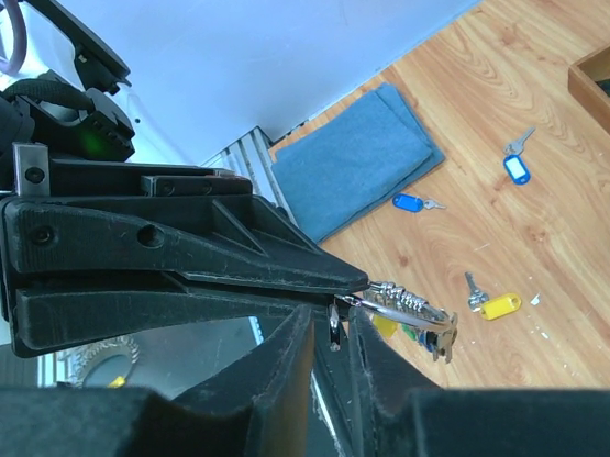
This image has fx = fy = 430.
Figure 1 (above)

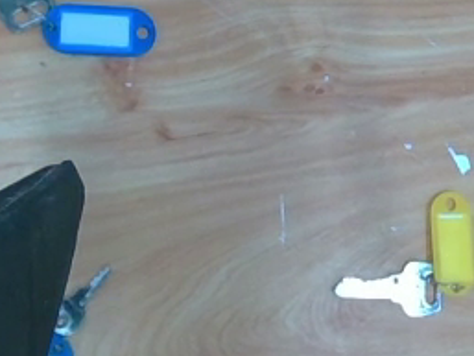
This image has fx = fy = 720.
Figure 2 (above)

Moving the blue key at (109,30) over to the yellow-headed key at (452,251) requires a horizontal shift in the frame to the right.
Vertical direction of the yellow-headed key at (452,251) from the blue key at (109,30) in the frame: down
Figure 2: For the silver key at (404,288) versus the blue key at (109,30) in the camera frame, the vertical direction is down.
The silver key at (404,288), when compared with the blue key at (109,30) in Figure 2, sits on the right.
